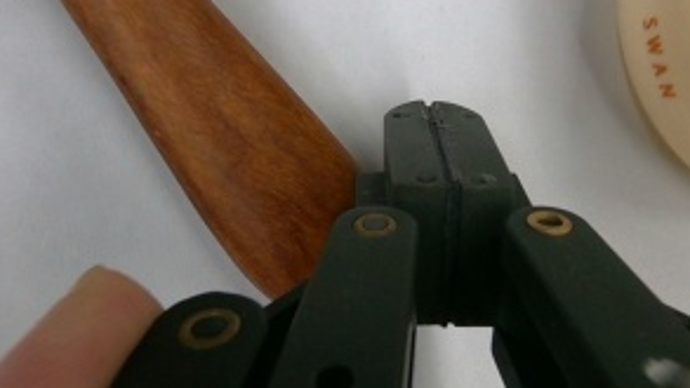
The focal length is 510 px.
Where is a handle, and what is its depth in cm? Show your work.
Location: (260, 163)
Endpoints: (120, 89), (221, 11)
Span in pixels = √((221 − 120)² + (89 − 11)²) = 128 px
Physical span ≈ 2.2 cm
Depth = focal length × physical span ÷ span in pixels = 510 × 2.2 ÷ 128 = 8.8 cm
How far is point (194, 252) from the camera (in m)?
0.11
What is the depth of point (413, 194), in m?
0.08
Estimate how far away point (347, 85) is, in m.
0.12
